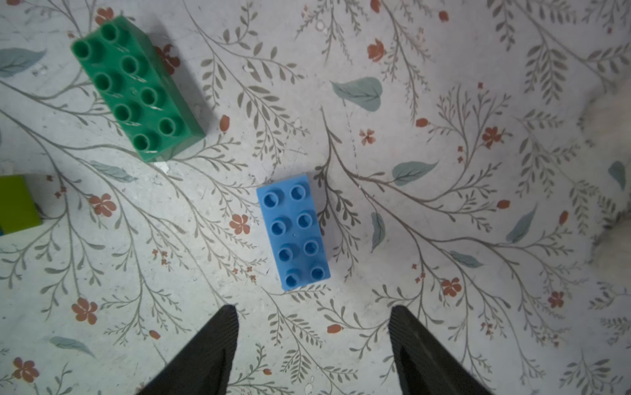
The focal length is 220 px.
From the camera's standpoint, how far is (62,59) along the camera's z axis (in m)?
0.132

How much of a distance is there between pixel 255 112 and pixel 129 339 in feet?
0.583

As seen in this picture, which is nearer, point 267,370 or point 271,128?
point 271,128

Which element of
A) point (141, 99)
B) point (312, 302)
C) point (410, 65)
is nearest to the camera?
point (141, 99)

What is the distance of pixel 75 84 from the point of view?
0.440 feet

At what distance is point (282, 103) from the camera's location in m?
0.142

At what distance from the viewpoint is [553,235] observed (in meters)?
0.169

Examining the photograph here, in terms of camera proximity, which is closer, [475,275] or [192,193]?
[192,193]

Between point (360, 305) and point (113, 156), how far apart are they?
0.636 feet

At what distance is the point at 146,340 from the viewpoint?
0.162 meters

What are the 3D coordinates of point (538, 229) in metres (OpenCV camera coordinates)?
(0.171, 0.026, 0.167)

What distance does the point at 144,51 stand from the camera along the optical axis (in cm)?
11.9

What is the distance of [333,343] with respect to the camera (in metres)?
0.171

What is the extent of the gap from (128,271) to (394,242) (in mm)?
189

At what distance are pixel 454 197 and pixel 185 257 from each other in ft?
0.639

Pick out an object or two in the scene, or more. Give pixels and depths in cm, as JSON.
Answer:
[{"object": "blue brick", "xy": [293, 232], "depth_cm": 13.5}]

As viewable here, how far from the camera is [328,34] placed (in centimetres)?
13.8

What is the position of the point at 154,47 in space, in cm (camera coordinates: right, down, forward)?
(-9.5, -8.1, 13.2)
